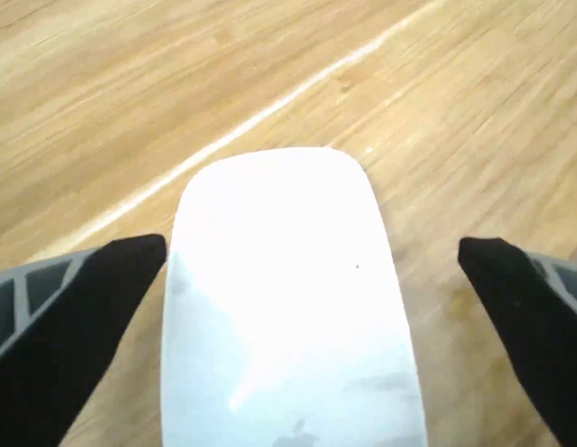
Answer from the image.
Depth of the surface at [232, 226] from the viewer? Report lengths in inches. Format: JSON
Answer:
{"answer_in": 5.0}
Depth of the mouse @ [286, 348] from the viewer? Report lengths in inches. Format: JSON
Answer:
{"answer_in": 4.3}
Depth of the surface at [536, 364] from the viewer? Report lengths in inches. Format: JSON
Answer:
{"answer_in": 3.3}
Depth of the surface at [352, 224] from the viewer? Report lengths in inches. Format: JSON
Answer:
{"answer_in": 4.9}
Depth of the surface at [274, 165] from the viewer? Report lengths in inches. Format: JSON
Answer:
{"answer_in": 5.5}
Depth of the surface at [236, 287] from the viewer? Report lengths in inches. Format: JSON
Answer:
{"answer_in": 4.6}
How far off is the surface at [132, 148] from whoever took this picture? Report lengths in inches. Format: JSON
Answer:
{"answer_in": 6.5}
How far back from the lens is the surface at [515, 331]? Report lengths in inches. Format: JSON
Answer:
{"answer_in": 3.5}
